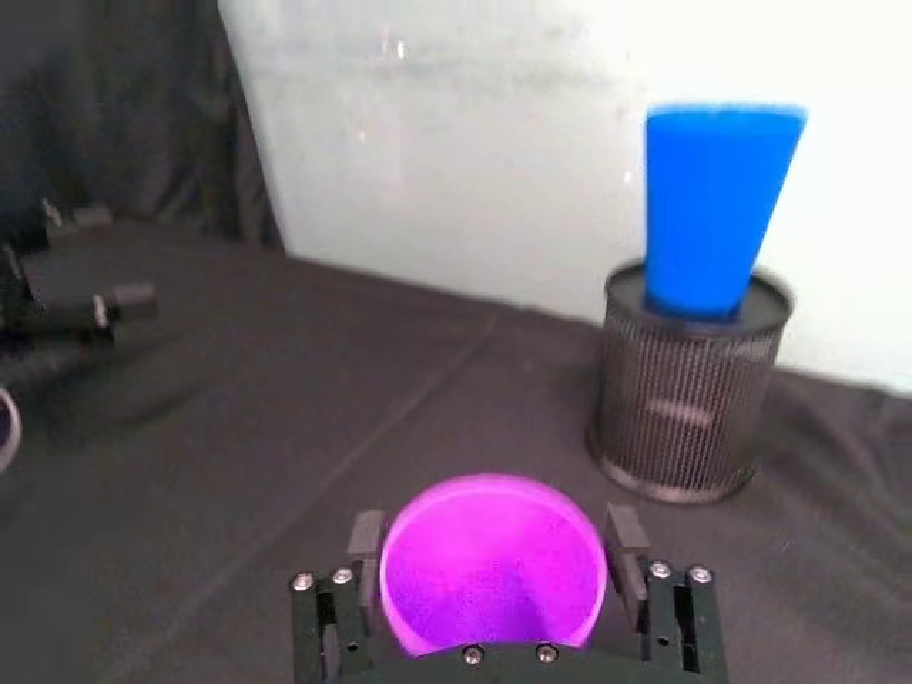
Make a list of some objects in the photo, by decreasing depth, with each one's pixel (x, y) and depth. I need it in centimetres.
black mesh basket: [677, 416], 25.8 cm
blue cup: [716, 175], 21.8 cm

